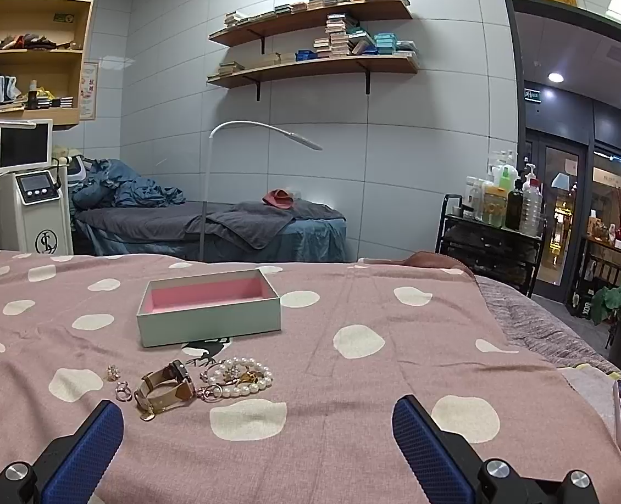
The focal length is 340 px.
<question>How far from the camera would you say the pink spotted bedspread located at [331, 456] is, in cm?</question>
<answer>22.5 cm.</answer>
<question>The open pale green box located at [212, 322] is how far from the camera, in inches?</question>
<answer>16.9 in.</answer>
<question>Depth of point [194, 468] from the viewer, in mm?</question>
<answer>201 mm.</answer>
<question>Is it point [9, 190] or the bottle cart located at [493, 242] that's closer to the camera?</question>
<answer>The bottle cart located at [493, 242].</answer>
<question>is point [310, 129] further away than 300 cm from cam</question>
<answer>No.</answer>
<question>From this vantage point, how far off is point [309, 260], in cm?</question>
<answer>127.1 cm.</answer>
